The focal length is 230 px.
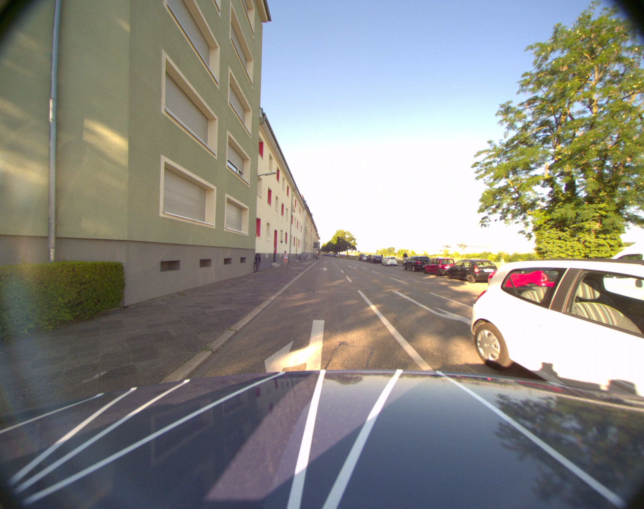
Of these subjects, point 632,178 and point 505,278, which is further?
point 632,178

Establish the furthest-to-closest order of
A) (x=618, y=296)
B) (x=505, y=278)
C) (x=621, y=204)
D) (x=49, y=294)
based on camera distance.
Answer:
(x=621, y=204), (x=49, y=294), (x=505, y=278), (x=618, y=296)

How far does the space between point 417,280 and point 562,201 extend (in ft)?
33.8

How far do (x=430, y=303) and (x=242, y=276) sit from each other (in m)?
9.76

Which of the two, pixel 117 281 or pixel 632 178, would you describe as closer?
pixel 117 281

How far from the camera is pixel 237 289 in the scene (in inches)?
376

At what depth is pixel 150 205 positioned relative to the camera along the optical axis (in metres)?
6.06

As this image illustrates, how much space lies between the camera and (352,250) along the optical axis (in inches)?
3057

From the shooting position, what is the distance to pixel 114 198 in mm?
5155

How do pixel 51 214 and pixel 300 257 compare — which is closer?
pixel 51 214

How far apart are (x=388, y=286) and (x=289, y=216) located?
67.7 ft

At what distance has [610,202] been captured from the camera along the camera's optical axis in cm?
1270

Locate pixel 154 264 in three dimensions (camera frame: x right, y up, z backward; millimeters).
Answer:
(-4721, -202, -6325)

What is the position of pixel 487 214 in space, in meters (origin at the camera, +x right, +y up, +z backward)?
(13.41, 3.48, -18.49)

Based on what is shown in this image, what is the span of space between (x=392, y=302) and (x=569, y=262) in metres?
14.4

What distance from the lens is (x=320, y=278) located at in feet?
48.0

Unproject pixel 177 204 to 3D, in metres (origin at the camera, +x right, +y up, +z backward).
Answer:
(-4.95, 1.78, -7.65)

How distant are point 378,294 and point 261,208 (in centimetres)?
1158

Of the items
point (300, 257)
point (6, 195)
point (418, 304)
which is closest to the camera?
point (6, 195)

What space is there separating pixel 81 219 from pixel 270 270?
14.0 metres

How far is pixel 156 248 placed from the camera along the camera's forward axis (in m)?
6.41

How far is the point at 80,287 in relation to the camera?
4.20 meters

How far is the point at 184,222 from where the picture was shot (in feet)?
24.3
